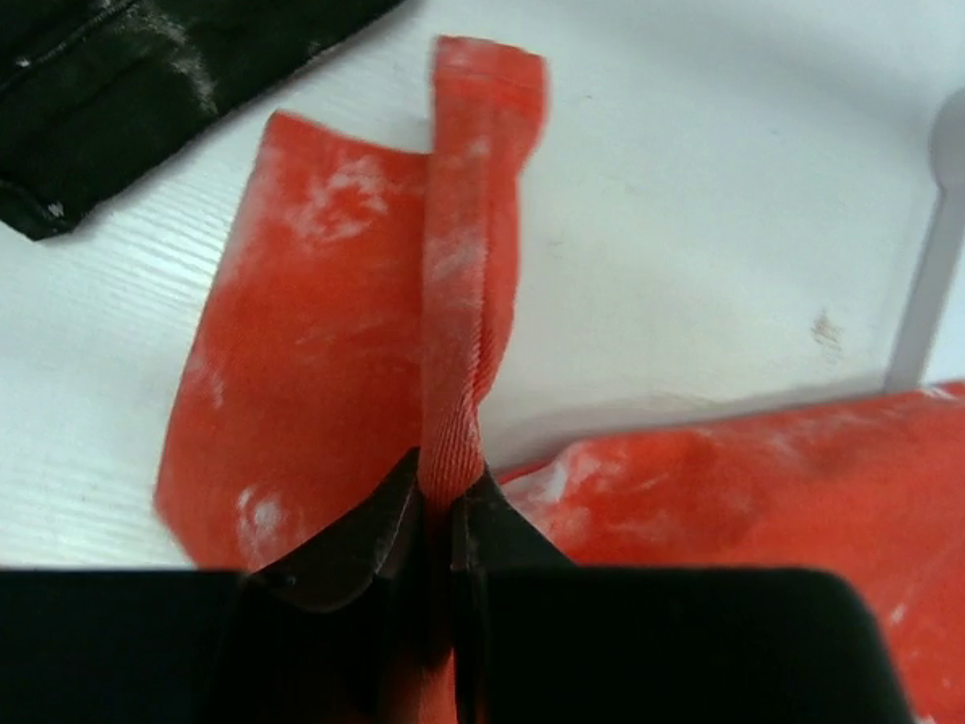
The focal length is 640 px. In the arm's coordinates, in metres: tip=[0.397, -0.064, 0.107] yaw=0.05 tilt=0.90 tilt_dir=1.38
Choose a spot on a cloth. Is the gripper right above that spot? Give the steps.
Cloth: pixel (85, 88)
Going straight down, the gripper lands at: (396, 439)
Offset right in the image ≈ -0.093 m
Offset up in the image ≈ 0.104 m
Image right, in the arm's axes = (cos(yaw), sin(yaw)) = (cos(0.05), sin(0.05)) = (0.999, 0.050)
Image up, in the arm's axes = (-sin(yaw), cos(yaw)) = (-0.050, 0.999)
Move = offset right · image right + offset up · image up = -0.093 · (0.999, 0.050) + 0.104 · (-0.050, 0.999) = (-0.098, 0.099) m
Target = tip + move = (0.397, -0.064) + (-0.098, 0.099) = (0.299, 0.035) m
Distance to move = √((-0.098)² + 0.099²) = 0.139 m
Lined up (within 0.02 m)? 0.139 ≥ 0.02, so no
